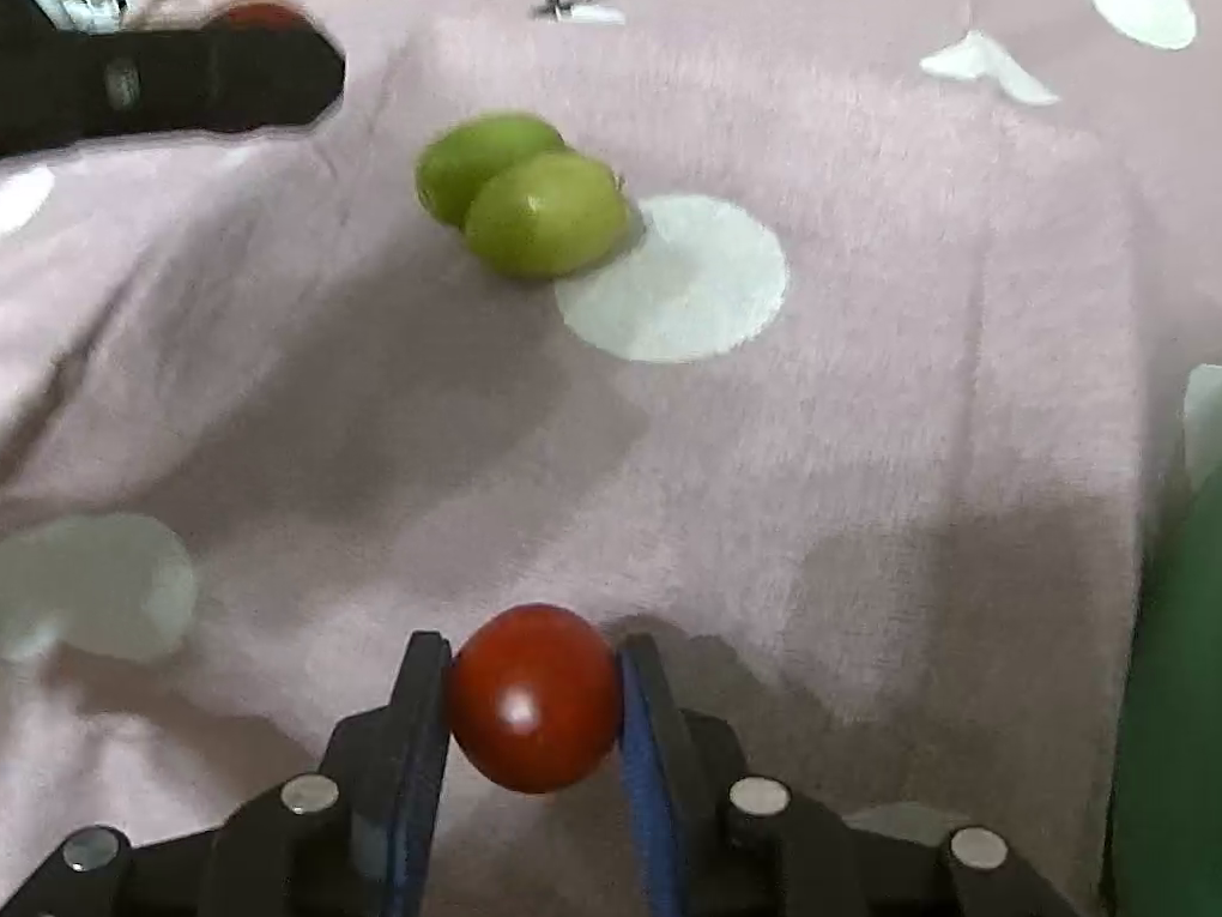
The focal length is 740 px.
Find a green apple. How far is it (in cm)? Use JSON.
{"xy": [551, 216], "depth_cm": 19.2}
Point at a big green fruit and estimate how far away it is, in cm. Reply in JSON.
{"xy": [485, 145], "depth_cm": 21.0}
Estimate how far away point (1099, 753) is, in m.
0.09
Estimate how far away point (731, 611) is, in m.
0.15
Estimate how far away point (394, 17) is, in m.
0.35
